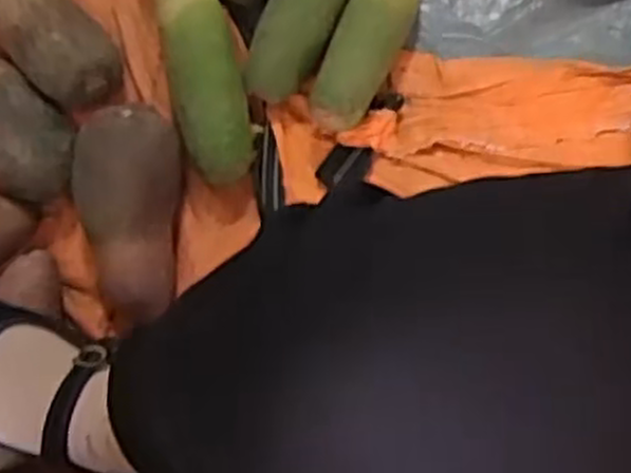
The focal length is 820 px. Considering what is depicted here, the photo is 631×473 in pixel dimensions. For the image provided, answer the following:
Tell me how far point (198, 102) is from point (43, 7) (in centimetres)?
15.3

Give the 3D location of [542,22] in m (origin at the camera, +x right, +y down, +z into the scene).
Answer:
(0.207, -0.195, 0.725)

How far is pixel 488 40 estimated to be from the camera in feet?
2.37

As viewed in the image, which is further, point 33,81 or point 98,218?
point 33,81

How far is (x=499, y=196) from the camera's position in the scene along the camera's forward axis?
10.29 inches

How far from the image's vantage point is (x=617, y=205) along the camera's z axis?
0.26m

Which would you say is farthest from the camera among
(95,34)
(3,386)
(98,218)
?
(95,34)

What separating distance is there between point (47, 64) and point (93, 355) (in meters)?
0.25

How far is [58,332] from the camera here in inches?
22.82

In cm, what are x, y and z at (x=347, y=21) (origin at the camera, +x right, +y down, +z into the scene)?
(2.7, -18.0, 68.6)

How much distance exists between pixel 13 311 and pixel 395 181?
1.013ft

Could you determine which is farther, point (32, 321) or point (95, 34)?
point (95, 34)

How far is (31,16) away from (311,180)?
0.26 metres

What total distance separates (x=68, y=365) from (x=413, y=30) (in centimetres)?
40.8

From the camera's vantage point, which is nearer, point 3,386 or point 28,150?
point 3,386

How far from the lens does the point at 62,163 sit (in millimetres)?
671

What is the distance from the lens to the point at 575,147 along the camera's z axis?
0.68 m

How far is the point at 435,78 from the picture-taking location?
71.2 centimetres

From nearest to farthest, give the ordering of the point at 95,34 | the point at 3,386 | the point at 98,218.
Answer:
the point at 3,386, the point at 98,218, the point at 95,34

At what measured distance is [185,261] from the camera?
683 millimetres

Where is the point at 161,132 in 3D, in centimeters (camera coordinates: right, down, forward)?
(-11.5, -7.9, 63.5)

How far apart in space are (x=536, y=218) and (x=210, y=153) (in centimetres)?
44.0

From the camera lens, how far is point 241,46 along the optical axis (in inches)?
29.53
